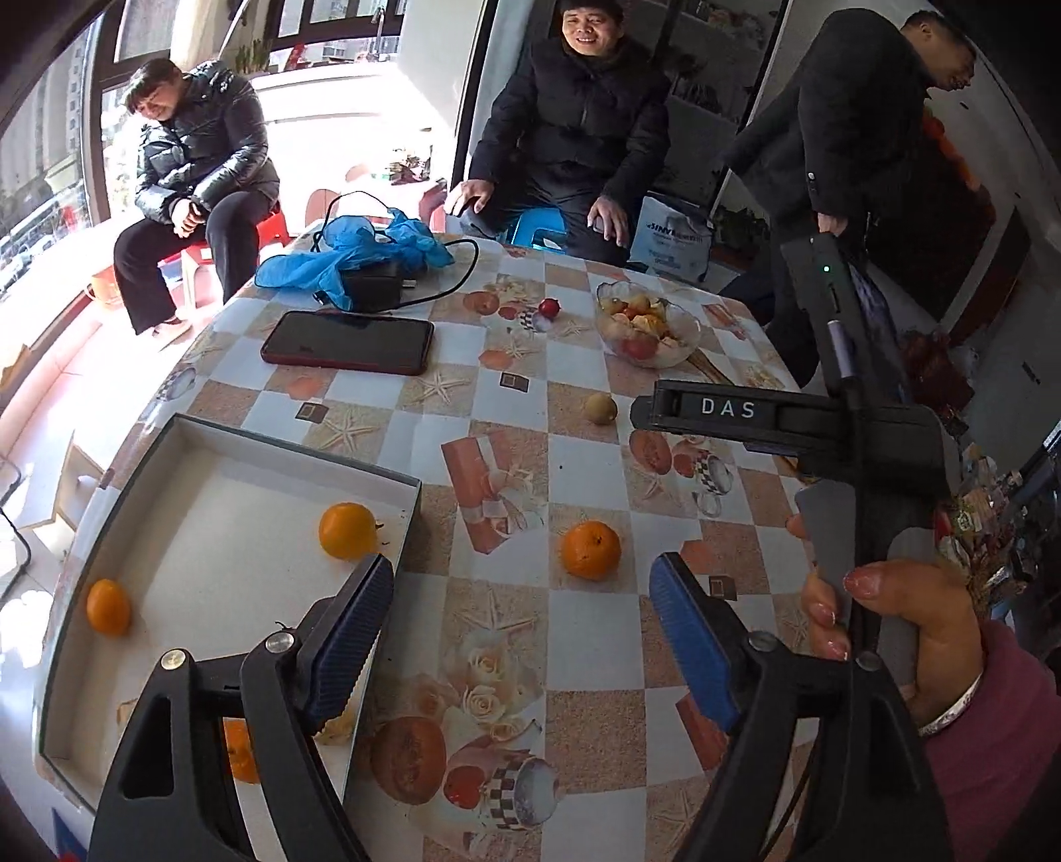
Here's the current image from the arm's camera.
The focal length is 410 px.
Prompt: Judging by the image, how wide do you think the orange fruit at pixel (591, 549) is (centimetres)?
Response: 3.8 centimetres

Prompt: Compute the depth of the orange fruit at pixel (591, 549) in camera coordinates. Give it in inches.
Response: 9.4 inches

